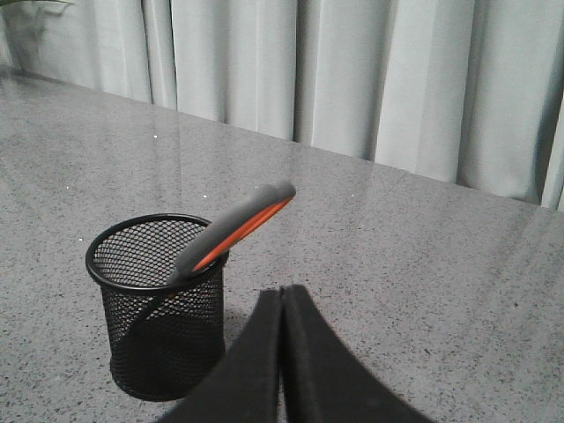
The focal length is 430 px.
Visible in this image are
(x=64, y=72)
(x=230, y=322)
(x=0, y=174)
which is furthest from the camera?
(x=64, y=72)

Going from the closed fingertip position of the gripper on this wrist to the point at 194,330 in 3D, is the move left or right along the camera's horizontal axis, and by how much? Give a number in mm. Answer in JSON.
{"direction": "left", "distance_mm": 59}

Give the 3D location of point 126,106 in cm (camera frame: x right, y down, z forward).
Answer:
(-32.3, -19.5, 88.1)

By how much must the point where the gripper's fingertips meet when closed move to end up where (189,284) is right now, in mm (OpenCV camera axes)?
(-57, 16, 137)

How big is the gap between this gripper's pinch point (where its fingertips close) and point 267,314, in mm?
23

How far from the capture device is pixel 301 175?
2.099ft

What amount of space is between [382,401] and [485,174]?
0.69m

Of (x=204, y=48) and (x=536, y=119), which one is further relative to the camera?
(x=204, y=48)

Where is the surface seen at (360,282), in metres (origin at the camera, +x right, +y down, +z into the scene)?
(0.074, 0.078, 0.420)

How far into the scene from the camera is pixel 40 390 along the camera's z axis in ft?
0.96

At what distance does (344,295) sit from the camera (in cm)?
40.1

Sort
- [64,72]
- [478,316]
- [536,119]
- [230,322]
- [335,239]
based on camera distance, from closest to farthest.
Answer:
[230,322] → [478,316] → [335,239] → [536,119] → [64,72]

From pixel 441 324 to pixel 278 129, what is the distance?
50.1cm

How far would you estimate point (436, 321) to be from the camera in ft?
1.25

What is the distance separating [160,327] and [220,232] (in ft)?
0.29

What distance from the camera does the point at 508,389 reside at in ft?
1.05

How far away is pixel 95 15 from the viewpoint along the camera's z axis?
0.90 metres

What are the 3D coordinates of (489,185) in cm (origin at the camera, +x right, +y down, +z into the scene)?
(32.1, -2.6, 68.2)

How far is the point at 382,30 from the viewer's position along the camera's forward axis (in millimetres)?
667

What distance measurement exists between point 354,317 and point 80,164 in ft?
1.48

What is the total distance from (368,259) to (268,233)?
0.12 meters

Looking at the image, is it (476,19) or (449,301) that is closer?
(449,301)

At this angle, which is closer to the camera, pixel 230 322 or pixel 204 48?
pixel 230 322

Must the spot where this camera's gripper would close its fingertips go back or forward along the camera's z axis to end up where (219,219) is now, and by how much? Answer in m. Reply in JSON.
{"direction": "forward", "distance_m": 0.101}

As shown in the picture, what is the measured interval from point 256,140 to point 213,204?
249 mm

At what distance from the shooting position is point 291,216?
1.726ft

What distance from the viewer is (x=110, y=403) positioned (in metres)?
0.29
